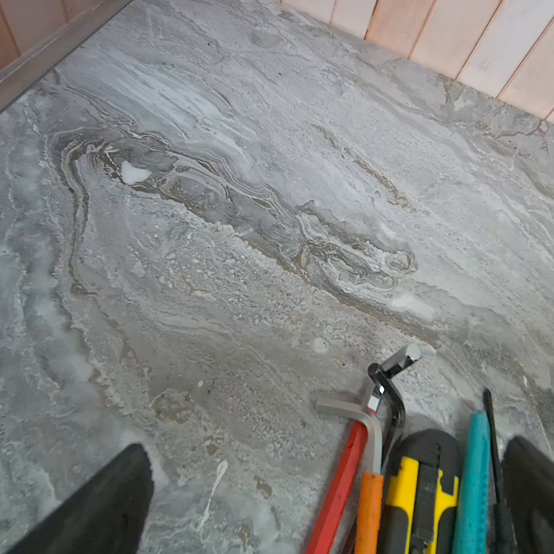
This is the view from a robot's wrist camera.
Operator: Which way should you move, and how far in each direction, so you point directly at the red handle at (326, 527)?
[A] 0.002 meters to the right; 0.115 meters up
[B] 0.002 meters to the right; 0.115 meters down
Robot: B
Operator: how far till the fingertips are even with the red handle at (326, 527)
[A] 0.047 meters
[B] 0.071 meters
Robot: A
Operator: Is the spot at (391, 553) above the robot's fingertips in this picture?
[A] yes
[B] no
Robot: B
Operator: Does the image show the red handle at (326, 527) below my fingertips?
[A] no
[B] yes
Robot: B
